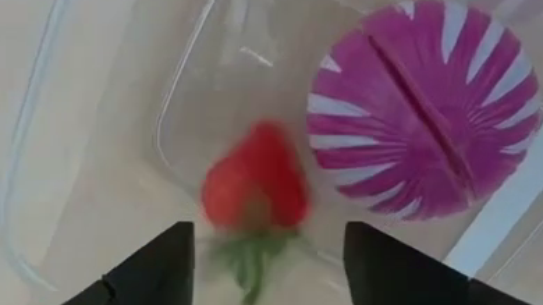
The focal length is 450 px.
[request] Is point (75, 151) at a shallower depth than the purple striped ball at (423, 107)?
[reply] Nope
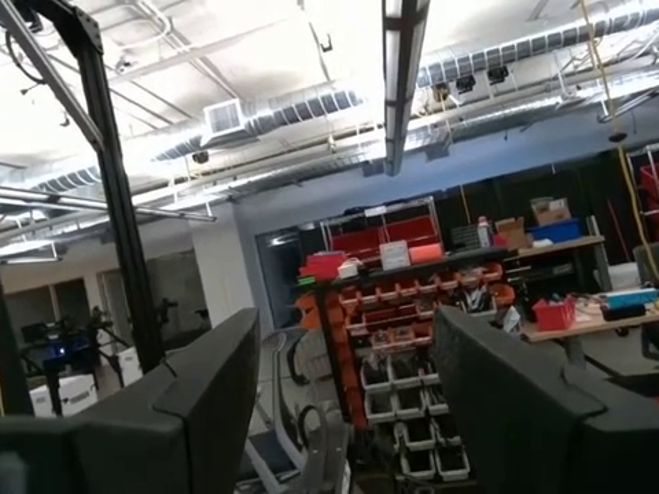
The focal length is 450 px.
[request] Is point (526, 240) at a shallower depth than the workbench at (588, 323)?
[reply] Nope
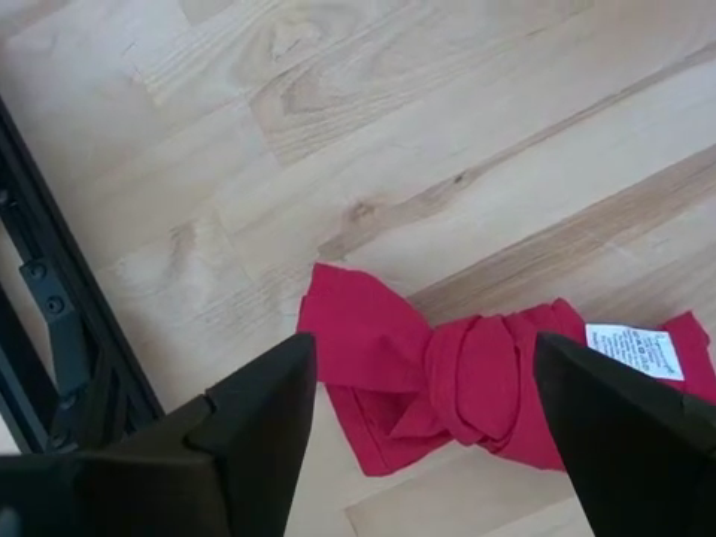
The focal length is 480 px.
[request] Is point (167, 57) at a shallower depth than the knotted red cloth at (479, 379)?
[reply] Nope
